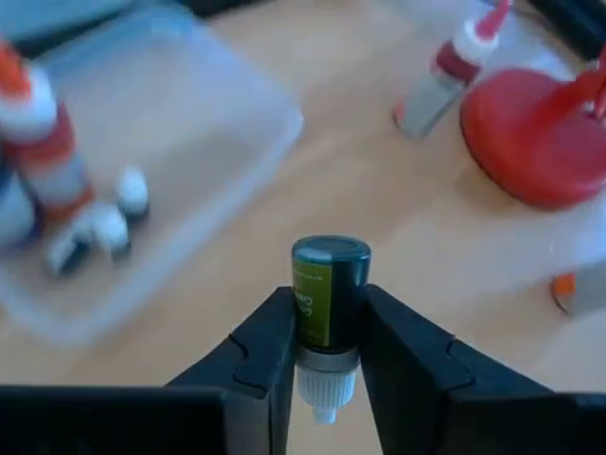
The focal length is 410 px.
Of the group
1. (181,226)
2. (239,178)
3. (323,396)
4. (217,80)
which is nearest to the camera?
(323,396)

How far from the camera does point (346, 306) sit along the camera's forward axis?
0.307 feet

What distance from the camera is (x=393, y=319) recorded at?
0.083 meters

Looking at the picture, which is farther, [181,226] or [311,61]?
[311,61]

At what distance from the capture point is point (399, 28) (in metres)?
0.432

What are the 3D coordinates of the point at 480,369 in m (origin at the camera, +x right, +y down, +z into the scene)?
(0.027, 0.022, 0.063)

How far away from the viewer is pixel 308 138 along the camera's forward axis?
1.097 ft

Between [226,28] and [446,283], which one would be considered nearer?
[446,283]

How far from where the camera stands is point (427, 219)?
336 mm

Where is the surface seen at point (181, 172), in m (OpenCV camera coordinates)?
(-0.087, -0.039, 0.286)

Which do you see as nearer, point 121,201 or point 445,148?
point 121,201

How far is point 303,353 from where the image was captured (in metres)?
0.097

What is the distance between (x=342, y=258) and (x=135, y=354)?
186 mm

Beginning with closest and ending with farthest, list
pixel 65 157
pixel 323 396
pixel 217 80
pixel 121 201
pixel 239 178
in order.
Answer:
pixel 323 396, pixel 65 157, pixel 121 201, pixel 239 178, pixel 217 80

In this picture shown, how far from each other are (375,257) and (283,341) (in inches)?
9.44

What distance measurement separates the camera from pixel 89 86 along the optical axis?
29.1 centimetres

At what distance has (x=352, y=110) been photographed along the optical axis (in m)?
0.362

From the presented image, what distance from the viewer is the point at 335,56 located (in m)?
0.384

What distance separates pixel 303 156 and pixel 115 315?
180 mm

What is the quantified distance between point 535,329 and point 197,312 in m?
0.256

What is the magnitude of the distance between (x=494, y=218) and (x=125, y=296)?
0.299m

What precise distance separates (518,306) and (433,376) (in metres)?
0.307

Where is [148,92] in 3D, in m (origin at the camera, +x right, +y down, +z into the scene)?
(-0.118, -0.103, 0.305)
